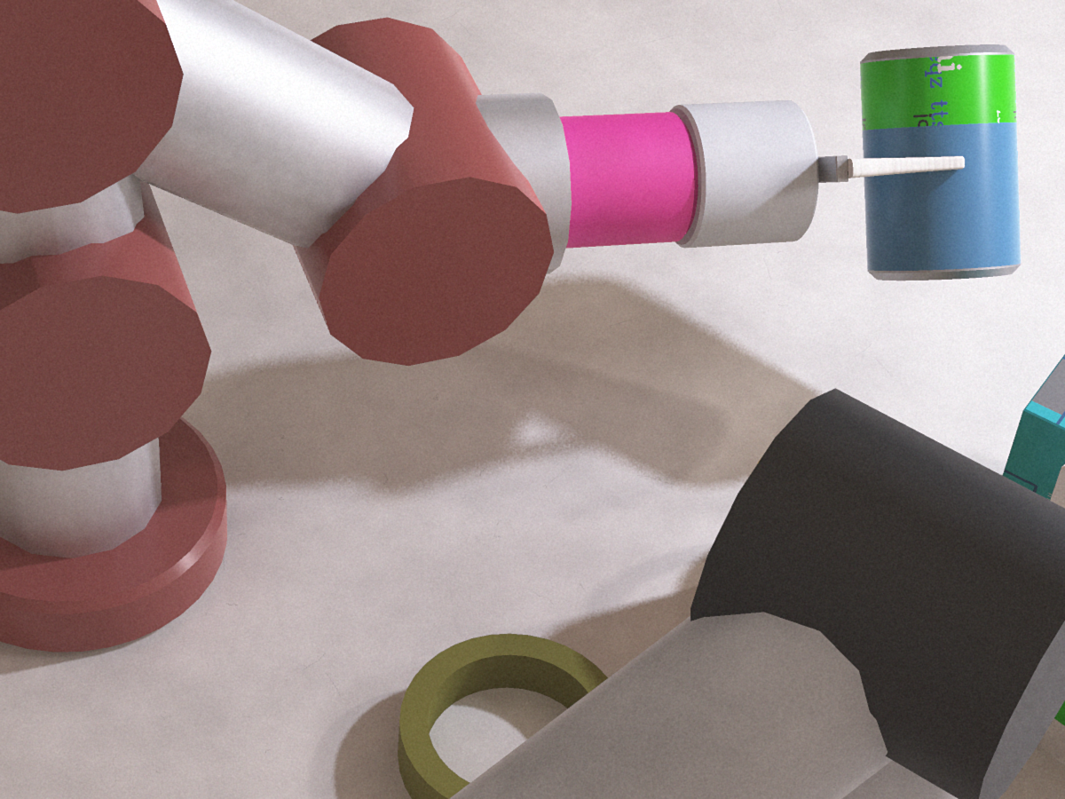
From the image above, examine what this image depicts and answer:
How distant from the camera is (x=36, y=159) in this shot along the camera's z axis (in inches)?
34.50

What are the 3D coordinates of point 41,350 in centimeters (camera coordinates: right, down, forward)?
(-19.8, -2.0, 94.4)

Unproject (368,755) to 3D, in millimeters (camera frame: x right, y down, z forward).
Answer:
(-73, 158, 1040)

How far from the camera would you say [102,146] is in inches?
34.74

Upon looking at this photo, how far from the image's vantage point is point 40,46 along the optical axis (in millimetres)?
842

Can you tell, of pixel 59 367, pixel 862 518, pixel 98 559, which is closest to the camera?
pixel 862 518

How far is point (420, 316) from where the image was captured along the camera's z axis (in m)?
1.045

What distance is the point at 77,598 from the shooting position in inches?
41.20

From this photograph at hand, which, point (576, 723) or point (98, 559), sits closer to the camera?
point (576, 723)

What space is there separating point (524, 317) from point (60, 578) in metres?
0.311

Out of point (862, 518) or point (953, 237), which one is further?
point (953, 237)

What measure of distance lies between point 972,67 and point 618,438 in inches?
10.09

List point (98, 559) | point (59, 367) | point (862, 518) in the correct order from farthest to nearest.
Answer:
point (98, 559) > point (59, 367) > point (862, 518)

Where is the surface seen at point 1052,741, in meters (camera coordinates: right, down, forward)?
(0.236, 0.155, 1.063)

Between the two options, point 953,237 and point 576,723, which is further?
point 953,237

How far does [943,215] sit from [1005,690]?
1.910 ft

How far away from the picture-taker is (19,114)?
0.859m

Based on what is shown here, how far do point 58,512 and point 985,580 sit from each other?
57.9cm

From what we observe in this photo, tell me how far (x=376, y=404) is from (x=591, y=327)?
0.425 ft

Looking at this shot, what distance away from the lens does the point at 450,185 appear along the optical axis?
0.996 meters

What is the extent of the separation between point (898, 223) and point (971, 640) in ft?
1.914

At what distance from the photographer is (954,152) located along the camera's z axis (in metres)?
1.103

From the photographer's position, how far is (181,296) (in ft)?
3.135
